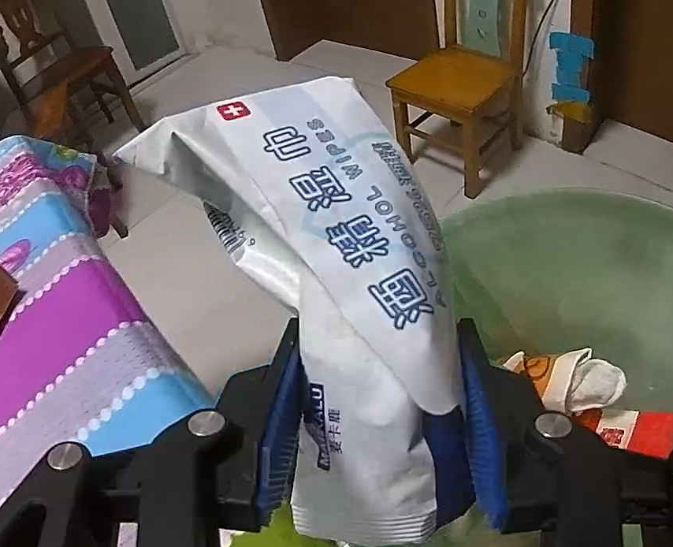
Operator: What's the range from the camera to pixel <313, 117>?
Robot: roughly 11.1 centimeters
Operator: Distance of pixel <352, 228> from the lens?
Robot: roughly 9.6 centimeters
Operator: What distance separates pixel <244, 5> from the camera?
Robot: roughly 182.6 centimeters
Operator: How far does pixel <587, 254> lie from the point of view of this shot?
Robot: roughly 25.4 centimeters
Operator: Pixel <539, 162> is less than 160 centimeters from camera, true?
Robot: yes
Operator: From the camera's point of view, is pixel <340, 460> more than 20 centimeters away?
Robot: no
